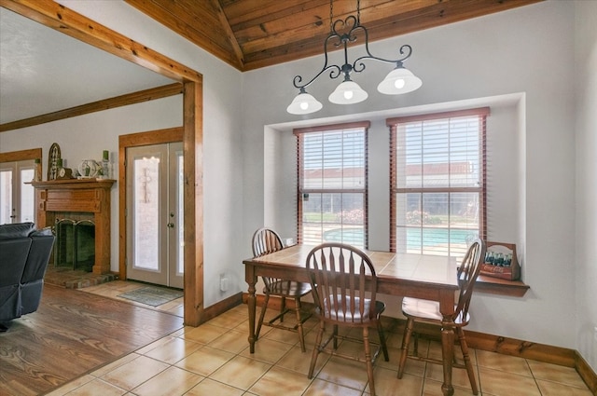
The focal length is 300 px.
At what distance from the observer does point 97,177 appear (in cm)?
447

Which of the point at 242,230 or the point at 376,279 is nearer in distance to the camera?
the point at 376,279

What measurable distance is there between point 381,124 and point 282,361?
7.68 ft

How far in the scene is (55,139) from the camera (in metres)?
5.27

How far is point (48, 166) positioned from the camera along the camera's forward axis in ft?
17.5

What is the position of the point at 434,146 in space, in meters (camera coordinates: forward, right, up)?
(2.83, 1.30, 0.49)

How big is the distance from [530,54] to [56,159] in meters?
6.69

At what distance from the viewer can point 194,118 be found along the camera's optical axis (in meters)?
2.87

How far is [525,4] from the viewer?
7.46 feet

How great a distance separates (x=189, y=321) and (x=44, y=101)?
4.37m

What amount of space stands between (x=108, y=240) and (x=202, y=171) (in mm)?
2698

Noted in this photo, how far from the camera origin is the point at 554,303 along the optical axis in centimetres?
222

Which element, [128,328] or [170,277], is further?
[170,277]

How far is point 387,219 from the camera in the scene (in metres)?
2.98

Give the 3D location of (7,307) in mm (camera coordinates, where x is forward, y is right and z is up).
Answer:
(2787, -2737, -1037)

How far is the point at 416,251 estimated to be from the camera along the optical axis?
2.91m

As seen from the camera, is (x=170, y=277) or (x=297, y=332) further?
(x=170, y=277)

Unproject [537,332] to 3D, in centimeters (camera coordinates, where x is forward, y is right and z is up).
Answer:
(227, 184, -103)

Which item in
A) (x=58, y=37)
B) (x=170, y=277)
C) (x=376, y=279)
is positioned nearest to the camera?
(x=376, y=279)

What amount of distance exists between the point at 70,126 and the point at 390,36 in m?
5.29

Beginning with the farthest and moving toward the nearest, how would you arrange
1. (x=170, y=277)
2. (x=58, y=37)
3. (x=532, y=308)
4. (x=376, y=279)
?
1. (x=170, y=277)
2. (x=58, y=37)
3. (x=532, y=308)
4. (x=376, y=279)

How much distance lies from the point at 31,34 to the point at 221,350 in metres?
3.37

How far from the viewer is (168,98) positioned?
4.07 m
